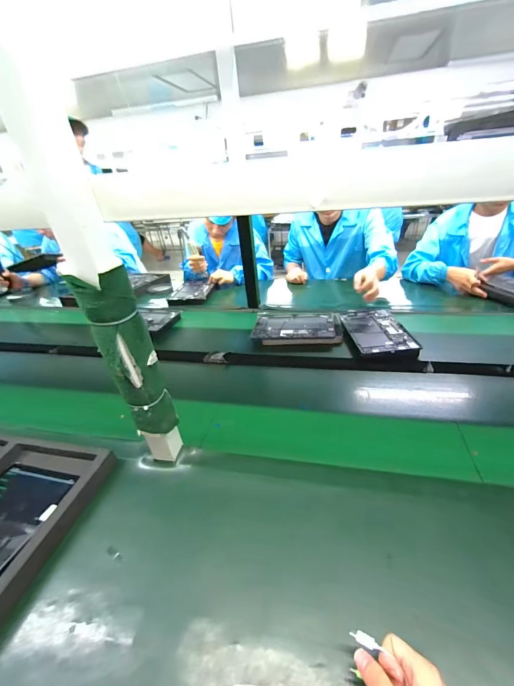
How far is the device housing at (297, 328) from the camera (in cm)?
93.9
